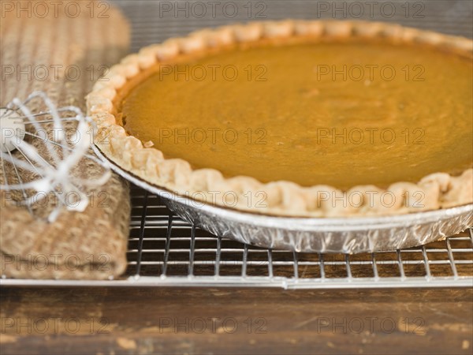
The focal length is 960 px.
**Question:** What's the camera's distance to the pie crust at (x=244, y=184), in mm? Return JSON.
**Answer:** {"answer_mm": 517}

